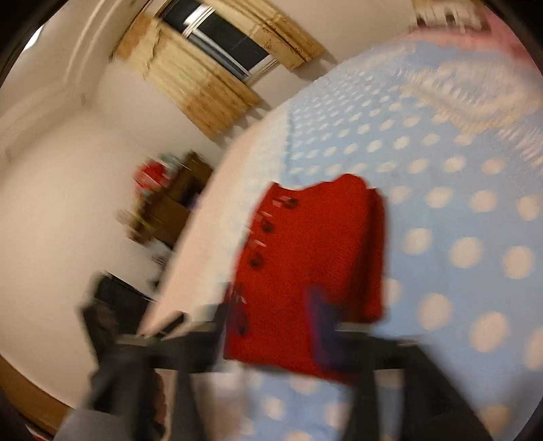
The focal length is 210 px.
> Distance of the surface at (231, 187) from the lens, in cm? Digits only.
72.7
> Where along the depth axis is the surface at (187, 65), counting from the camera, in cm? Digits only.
155.2
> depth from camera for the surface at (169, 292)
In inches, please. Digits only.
23.1
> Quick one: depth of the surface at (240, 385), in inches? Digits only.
8.7
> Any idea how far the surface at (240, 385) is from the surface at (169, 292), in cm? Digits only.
46.5
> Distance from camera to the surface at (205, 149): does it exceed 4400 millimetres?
no
